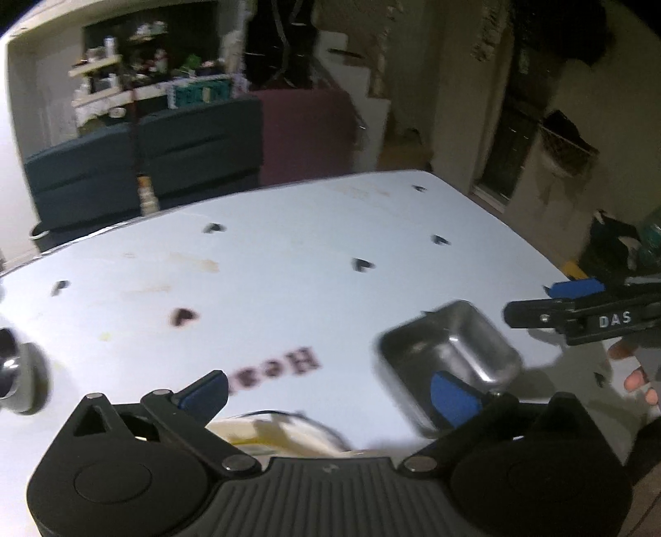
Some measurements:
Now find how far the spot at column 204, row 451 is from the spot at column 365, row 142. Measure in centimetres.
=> 245.9 centimetres
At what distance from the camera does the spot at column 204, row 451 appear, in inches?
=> 2.5 inches
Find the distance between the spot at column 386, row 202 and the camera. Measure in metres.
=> 0.511 metres
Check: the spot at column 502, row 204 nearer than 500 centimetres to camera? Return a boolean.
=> True
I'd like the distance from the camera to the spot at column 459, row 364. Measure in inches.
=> 11.5 inches
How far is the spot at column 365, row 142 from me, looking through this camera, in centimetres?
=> 214.9 centimetres
